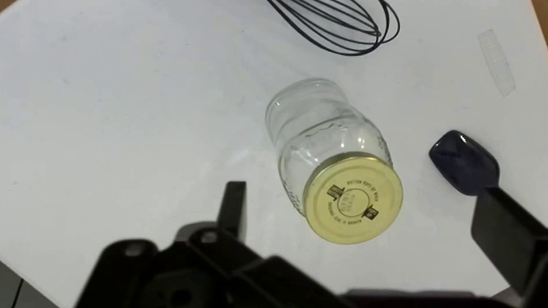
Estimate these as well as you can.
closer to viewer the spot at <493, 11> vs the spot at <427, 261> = spot at <493, 11>
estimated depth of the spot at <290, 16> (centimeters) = 39
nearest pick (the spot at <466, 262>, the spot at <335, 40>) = spot at <335, 40>
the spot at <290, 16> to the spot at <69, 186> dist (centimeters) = 29
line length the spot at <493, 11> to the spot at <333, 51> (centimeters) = 16
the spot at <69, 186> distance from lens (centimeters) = 45
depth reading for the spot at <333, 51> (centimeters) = 40
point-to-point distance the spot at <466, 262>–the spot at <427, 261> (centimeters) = 5
